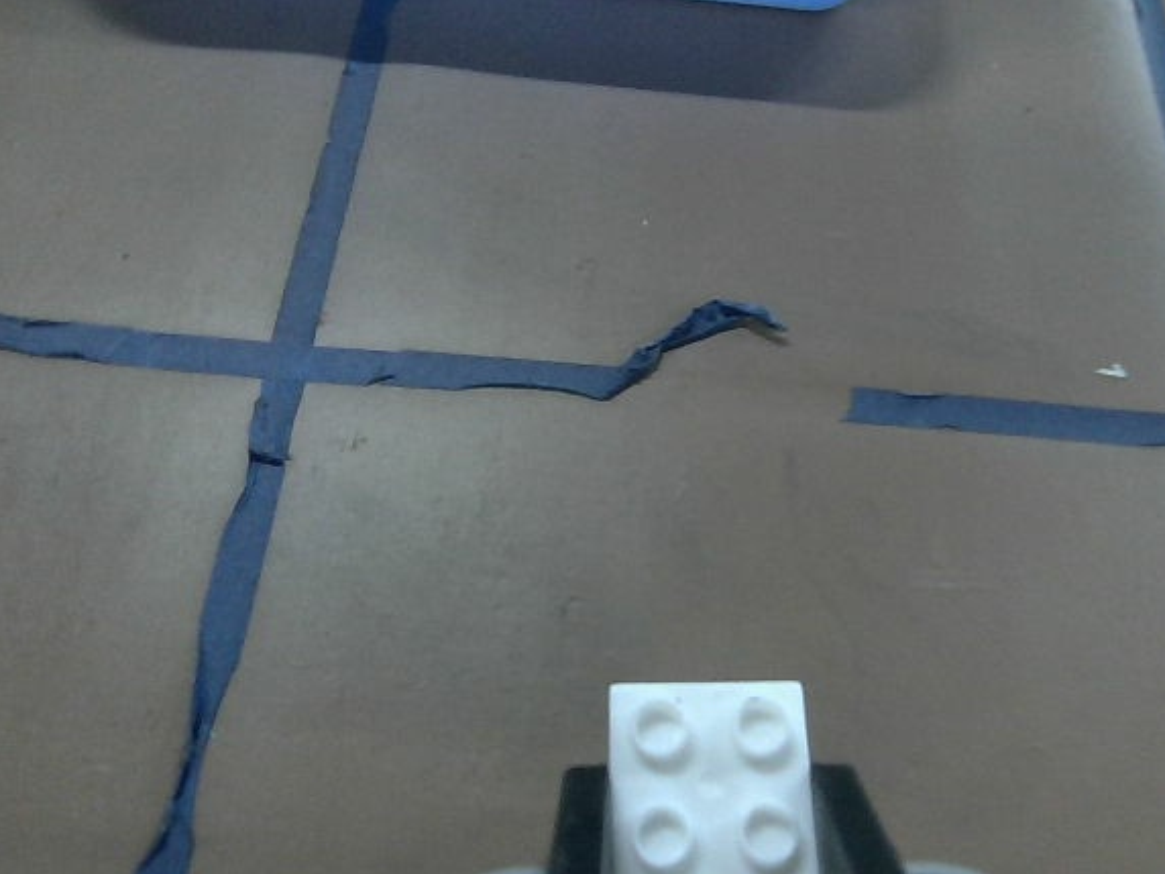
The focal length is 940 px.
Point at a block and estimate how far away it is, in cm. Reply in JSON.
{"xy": [709, 779], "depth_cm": 14.4}
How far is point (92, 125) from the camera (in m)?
0.25
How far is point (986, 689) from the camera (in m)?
0.20
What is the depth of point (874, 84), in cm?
28.1
